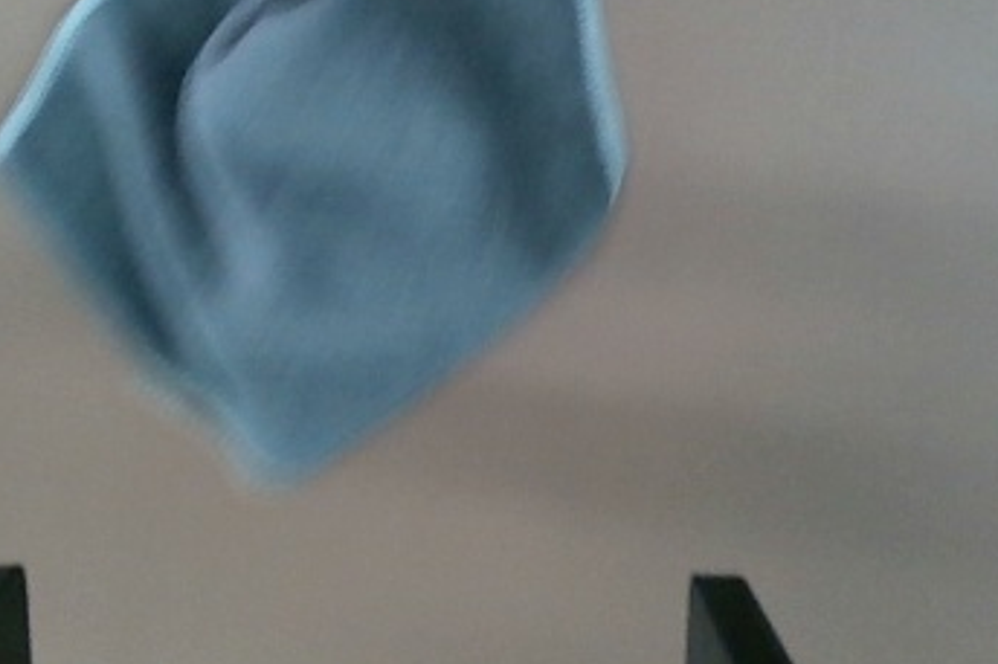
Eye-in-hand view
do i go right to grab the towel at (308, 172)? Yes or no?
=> No.
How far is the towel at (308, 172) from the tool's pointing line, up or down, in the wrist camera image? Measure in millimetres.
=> 43 up
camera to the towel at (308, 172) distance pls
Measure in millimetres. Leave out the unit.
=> 356
